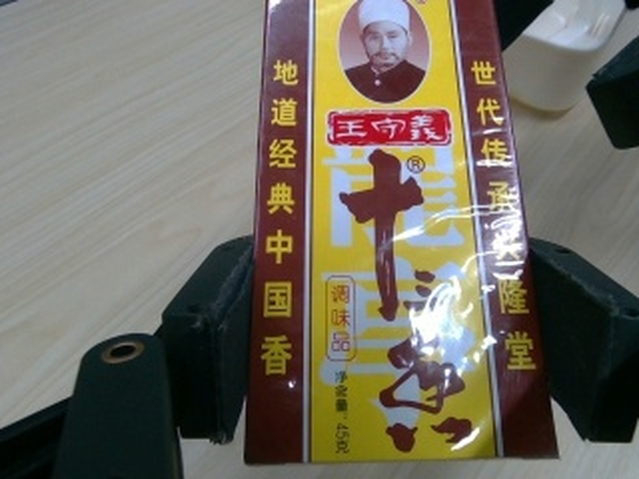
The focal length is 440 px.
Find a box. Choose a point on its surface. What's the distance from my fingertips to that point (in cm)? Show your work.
Where the fingertips would meet: at (388, 268), depth ~ 11.4 cm
Box: at (396, 376), depth ~ 7.7 cm
Ahead = object depth - fingertip depth = 7.7 - 11.4 = -3.7 cm
Right of the fingertips ~ -0.2 cm
Down from the fingertips ~ 1.7 cm
Distance = sqrt(ahead**2 + right**2 + down**2) = sqrt((-3.7)**2 + (-0.2)**2 + 1.7**2) = 4.1 cm
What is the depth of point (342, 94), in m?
0.094
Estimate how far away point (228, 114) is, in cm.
29.8
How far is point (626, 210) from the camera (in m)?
0.242
